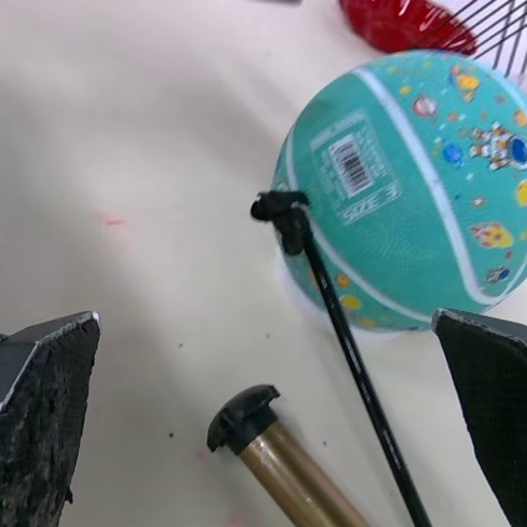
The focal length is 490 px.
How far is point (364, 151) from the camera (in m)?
0.252
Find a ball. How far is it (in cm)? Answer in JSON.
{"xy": [423, 161], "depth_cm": 23.7}
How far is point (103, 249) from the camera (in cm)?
32.2
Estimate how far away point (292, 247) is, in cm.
25.8
